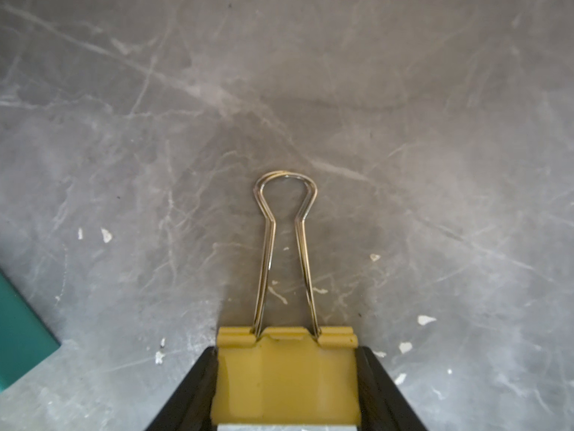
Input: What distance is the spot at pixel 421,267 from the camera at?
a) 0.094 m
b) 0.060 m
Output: a
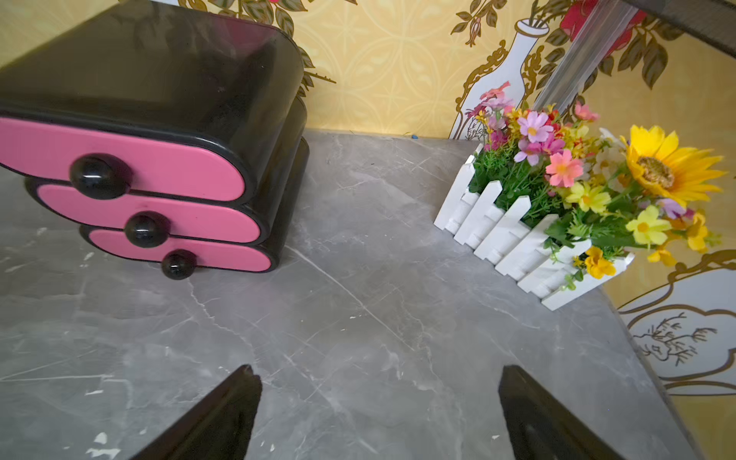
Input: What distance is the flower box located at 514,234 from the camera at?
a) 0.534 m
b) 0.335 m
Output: b
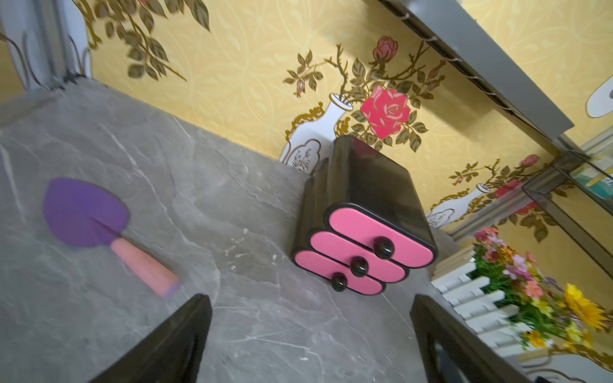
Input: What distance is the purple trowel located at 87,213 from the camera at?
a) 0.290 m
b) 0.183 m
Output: a
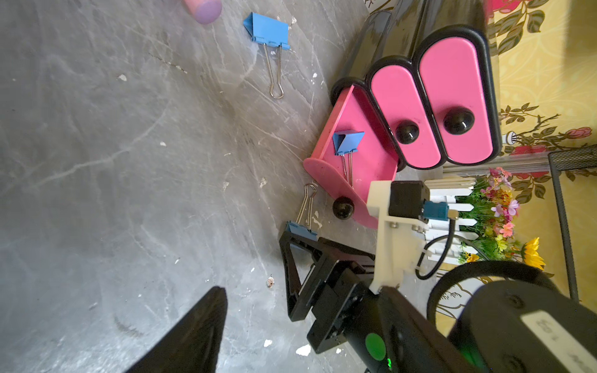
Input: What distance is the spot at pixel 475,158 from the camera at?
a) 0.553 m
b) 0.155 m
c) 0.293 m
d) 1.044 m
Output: c
